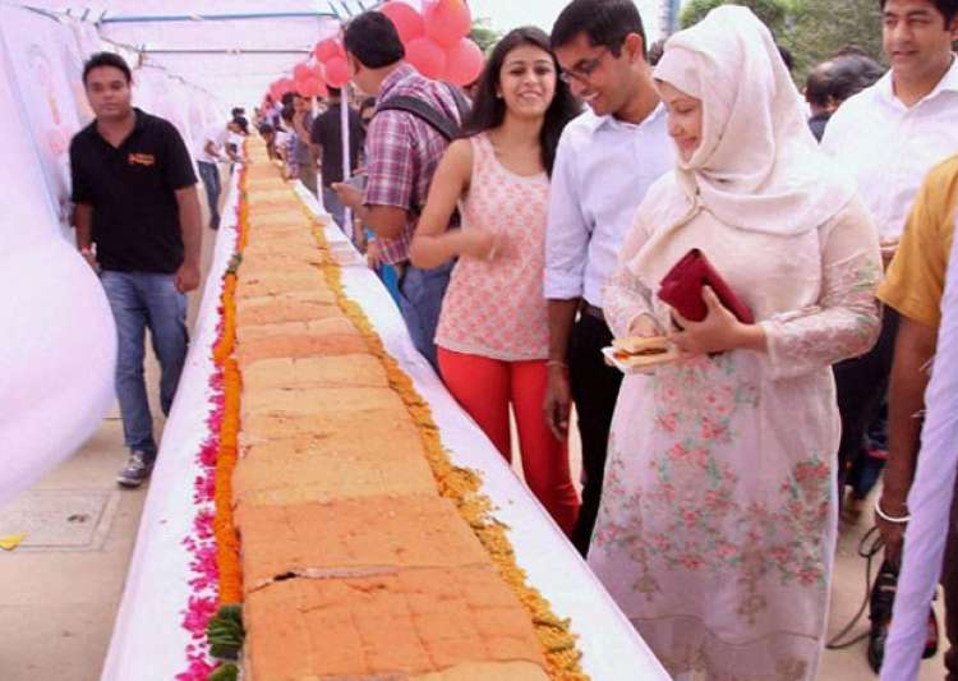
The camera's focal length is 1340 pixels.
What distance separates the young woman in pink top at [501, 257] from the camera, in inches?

145.9 inches

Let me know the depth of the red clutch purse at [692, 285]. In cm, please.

284.7 centimeters

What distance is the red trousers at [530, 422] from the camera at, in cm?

382.3 centimeters

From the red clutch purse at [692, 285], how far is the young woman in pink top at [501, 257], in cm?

95.2 centimeters

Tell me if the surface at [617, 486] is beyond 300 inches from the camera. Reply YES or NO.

NO

